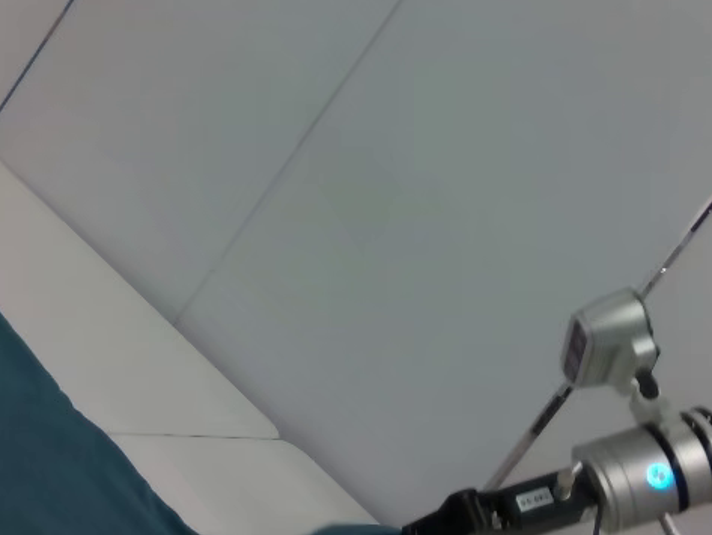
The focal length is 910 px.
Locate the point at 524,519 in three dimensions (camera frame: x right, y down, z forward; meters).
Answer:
(0.102, 0.153, 0.571)

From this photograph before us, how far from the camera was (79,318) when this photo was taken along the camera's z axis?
32.39 inches

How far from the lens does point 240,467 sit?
2.523ft

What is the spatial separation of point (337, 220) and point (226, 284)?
5.71 inches

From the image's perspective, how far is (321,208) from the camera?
37.72 inches

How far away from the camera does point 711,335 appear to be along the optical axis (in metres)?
0.813

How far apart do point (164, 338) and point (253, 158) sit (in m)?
0.216

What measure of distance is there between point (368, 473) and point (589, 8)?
49.2 cm

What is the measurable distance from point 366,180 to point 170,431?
0.343 m

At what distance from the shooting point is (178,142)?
103.0cm

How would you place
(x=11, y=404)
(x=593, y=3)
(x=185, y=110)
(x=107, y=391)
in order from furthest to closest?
(x=185, y=110), (x=593, y=3), (x=107, y=391), (x=11, y=404)

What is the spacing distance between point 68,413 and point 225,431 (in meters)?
0.210

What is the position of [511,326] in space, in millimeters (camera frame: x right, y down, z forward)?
(145, 55, 873)

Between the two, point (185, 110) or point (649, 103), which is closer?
point (649, 103)

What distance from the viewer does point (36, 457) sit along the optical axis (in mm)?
557

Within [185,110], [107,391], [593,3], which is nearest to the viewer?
[107,391]

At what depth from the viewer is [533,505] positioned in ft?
1.886

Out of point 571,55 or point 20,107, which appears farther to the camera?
point 20,107

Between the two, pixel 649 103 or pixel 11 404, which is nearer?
pixel 11 404

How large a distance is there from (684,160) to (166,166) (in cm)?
54.4

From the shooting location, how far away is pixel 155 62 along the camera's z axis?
41.26 inches

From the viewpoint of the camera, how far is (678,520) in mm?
801

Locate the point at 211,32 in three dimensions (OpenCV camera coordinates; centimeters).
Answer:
(-16.3, -26.5, 102.4)
